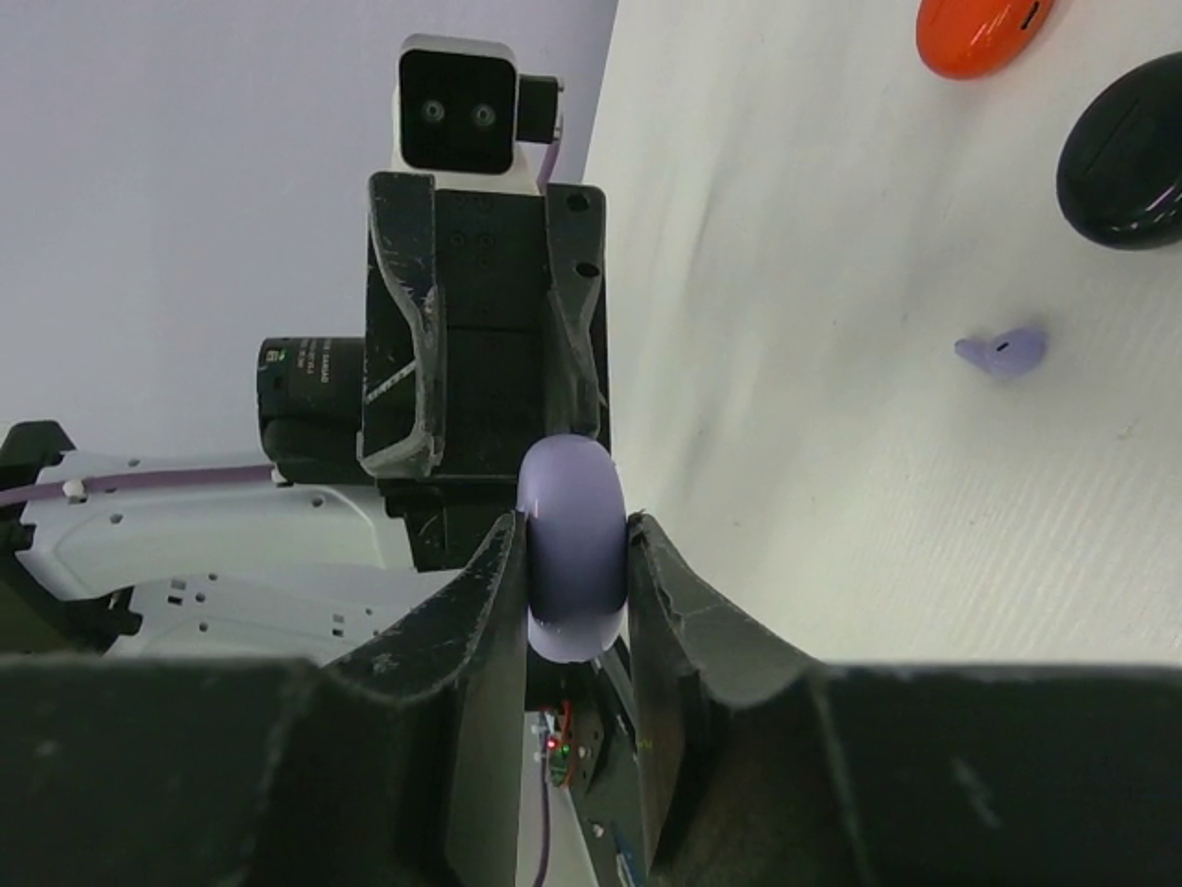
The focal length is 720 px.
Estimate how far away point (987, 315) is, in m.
0.25
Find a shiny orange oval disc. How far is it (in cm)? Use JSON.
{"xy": [966, 37], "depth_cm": 24.4}
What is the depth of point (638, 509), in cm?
51.4
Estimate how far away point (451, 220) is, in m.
0.24
